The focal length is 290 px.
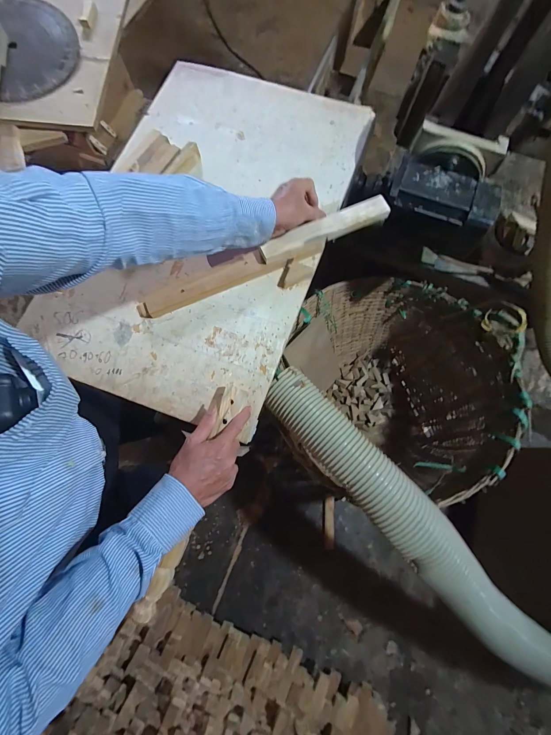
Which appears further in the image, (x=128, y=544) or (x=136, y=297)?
(x=136, y=297)

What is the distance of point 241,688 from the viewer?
0.974 meters

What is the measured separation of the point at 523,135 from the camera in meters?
0.794

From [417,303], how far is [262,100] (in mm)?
824

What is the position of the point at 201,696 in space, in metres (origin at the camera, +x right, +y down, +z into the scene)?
(-0.238, 1.064, 0.936)

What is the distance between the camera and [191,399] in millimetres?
536

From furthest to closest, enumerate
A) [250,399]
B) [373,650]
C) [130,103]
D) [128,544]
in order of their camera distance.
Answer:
1. [373,650]
2. [130,103]
3. [250,399]
4. [128,544]

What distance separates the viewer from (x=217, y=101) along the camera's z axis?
0.693m

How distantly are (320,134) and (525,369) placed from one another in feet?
4.916

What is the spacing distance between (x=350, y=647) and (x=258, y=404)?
1.328 metres

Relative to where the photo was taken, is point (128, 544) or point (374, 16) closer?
point (128, 544)

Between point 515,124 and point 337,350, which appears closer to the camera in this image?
point 515,124

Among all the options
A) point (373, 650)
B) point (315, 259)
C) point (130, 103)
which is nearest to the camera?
point (315, 259)

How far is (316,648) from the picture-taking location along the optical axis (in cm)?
117.5

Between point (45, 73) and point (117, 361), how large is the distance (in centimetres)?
88.7

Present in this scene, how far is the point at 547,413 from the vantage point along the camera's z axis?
1.463m

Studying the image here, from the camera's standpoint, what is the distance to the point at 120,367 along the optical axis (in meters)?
0.549

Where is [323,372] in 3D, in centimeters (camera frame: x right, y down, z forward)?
(23.3, 2.5, 141.9)

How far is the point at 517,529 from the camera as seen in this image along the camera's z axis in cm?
95.2

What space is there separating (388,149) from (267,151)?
1.871 m

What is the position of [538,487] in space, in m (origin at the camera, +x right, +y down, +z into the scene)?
(0.918, 0.418, 1.009)

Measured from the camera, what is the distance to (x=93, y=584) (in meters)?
0.339

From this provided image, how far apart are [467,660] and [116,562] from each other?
4.976 ft
